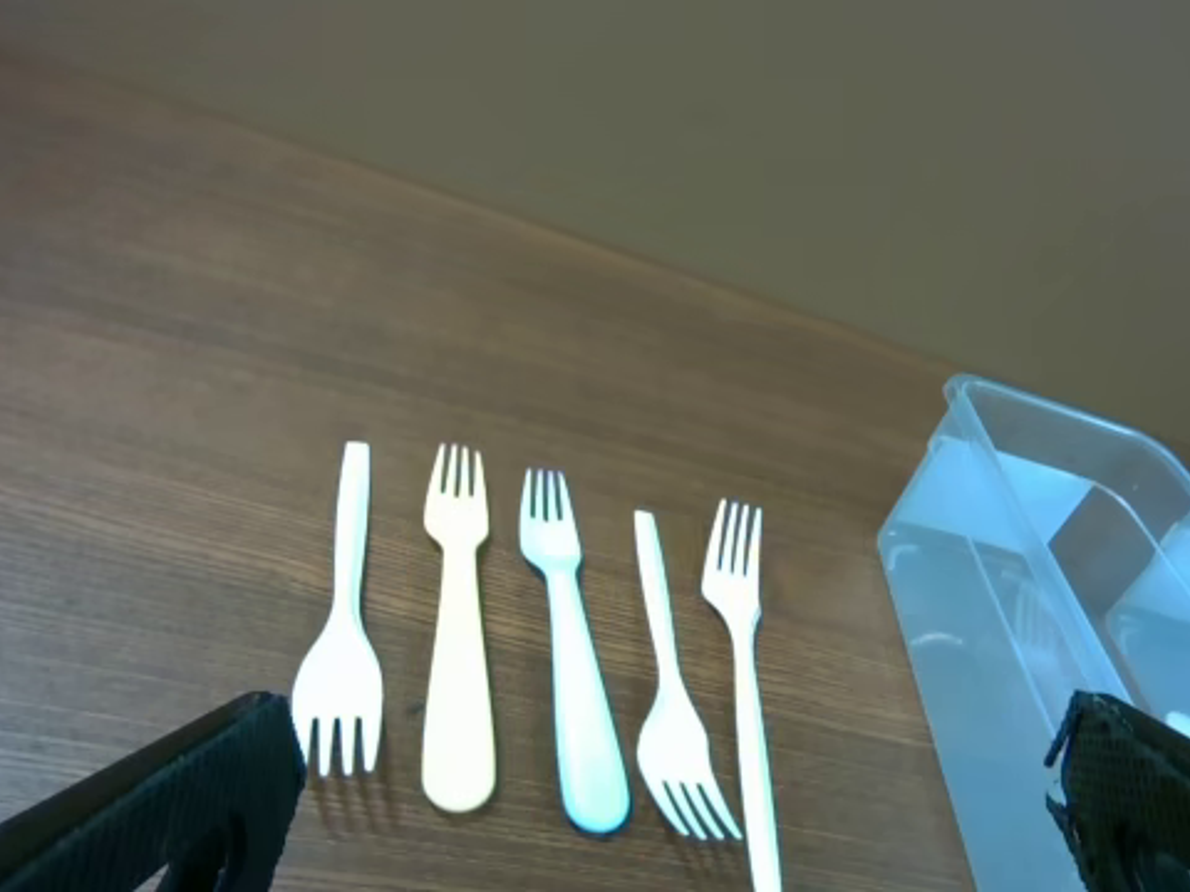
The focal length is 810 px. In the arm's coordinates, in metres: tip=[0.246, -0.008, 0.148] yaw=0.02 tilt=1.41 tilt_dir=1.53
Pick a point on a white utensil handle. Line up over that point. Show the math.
White utensil handle: pixel (454, 744)
Where the gripper would land: below the image
Offset right in the image ≈ -0.019 m
Offset up in the image ≈ 0.093 m
Image right, in the arm's axes = (cos(yaw), sin(yaw)) = (cos(0.02), sin(0.02)) = (1.000, 0.020)
Image up, in the arm's axes = (-sin(yaw), cos(yaw)) = (-0.020, 1.000)
Move = offset right * image right + offset up * image up = -0.019 * (1.000, 0.020) + 0.093 * (-0.020, 1.000) = (-0.021, 0.093) m
Target = tip + move = (0.246, -0.008) + (-0.021, 0.093) = (0.225, 0.085) m
Distance to move = sqrt((-0.021)^2 + 0.093^2) = 0.095 m
Lined up to begin with (within 0.02 m)? 0.095 >= 0.02, so no
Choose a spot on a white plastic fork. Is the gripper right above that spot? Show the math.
White plastic fork: pixel (340, 670)
Where the gripper would land: below the image
Offset right in the image ≈ -0.061 m
Offset up in the image ≈ 0.110 m
Image right, in the arm's axes = (cos(yaw), sin(yaw)) = (cos(0.02), sin(0.02)) = (1.000, 0.020)
Image up, in the arm's axes = (-sin(yaw), cos(yaw)) = (-0.020, 1.000)
Move = offset right * image right + offset up * image up = -0.061 * (1.000, 0.020) + 0.110 * (-0.020, 1.000) = (-0.063, 0.109) m
Target = tip + move = (0.246, -0.008) + (-0.063, 0.109) = (0.183, 0.101) m
Distance to move = sqrt((-0.063)^2 + 0.109^2) = 0.126 m
Lined up (within 0.02 m)? 0.126 >= 0.02, so no
